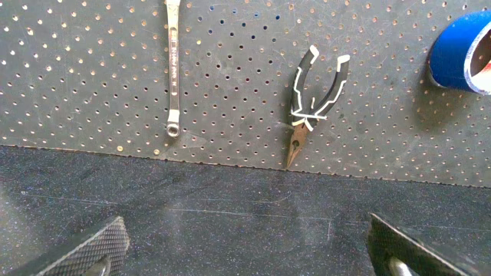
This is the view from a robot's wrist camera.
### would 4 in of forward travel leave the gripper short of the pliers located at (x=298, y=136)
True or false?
True.

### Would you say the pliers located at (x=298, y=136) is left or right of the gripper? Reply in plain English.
Aligning the TCP with the pliers located at (x=298, y=136) requires a shift to the right.

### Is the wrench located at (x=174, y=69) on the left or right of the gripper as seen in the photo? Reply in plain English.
From the hand's current position, the wrench located at (x=174, y=69) is to the left.

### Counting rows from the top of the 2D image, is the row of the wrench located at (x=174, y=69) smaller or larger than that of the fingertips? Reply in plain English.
The row number is smaller for the wrench located at (x=174, y=69).

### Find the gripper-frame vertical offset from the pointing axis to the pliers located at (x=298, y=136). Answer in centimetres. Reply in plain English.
The TCP, moving up or down in the gripper's frame to center on the pliers located at (x=298, y=136), needs to go 7.3 cm down.

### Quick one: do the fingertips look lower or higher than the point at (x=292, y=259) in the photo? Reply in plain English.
In the photo, the fingertips appear higher than the point at (x=292, y=259).

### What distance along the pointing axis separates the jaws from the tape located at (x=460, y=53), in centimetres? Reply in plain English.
Along the gripper's pointing direction, the tape located at (x=460, y=53) lies ahead of the fingertips by 23.7 cm.

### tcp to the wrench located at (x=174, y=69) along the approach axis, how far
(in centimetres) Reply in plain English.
Only counting the approach direction, the wrench located at (x=174, y=69) is forward of the fingertip plane by 23.9 cm.

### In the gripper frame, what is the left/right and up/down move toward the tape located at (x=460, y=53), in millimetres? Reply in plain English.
To line the gripper up with the tape located at (x=460, y=53) in its own frame, it should move 233 mm to the right and 36 mm up.

